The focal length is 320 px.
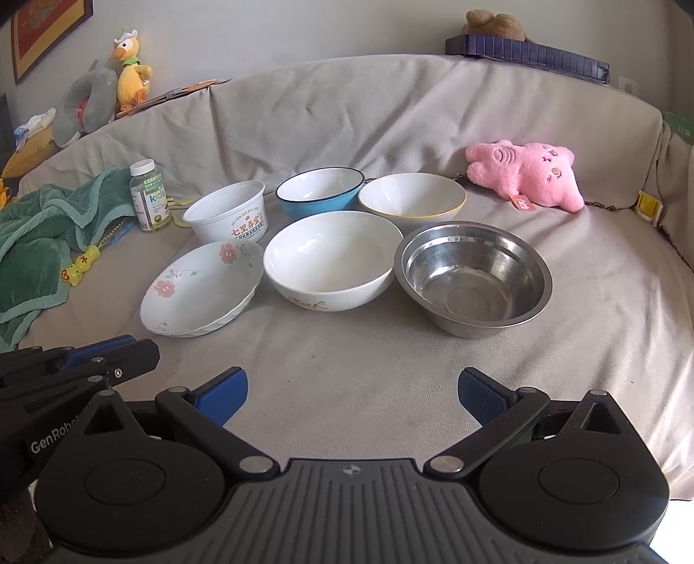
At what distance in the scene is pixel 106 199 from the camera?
580 mm

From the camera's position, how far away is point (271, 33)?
650mm

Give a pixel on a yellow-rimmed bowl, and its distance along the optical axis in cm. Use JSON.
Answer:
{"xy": [412, 195], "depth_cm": 49.5}

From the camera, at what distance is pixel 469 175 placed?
1.840ft

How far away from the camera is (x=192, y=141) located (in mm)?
653

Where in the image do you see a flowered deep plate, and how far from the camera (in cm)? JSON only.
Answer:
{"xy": [200, 291], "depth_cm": 42.6}

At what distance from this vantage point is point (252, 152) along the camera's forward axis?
0.657 metres

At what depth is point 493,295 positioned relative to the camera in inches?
14.00

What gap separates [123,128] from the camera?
63.9 cm

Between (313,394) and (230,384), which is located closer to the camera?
(230,384)

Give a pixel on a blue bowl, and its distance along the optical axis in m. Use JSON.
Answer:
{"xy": [321, 187], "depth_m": 0.535}

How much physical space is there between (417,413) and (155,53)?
1174 mm

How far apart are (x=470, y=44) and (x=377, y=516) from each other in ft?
2.265

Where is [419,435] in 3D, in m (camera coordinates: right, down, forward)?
(0.057, 0.120, 0.252)

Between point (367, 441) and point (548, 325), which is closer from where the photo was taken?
point (367, 441)

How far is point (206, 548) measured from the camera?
3.3cm

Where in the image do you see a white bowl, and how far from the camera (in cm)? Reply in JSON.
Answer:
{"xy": [332, 260], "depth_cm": 42.8}

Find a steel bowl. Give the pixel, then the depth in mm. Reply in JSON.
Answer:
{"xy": [473, 278], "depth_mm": 380}

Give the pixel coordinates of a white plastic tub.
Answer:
[226, 213]

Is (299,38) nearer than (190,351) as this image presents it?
No

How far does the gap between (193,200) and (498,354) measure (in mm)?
756

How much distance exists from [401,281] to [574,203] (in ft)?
1.433

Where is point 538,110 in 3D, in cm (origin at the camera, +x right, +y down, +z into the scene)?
(38.5, -37.7, 51.1)
